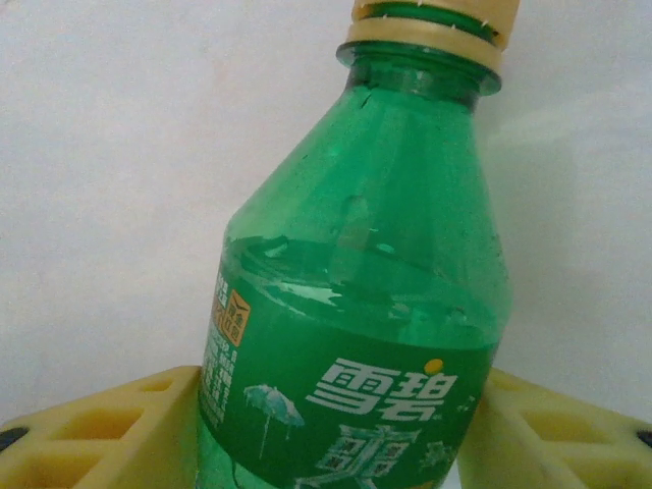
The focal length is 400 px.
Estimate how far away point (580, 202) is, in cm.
9.9
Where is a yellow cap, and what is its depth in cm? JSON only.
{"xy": [432, 37], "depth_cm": 6.8}
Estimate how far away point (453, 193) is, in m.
0.069
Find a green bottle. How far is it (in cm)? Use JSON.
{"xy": [357, 306], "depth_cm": 6.1}
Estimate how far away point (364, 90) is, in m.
0.075
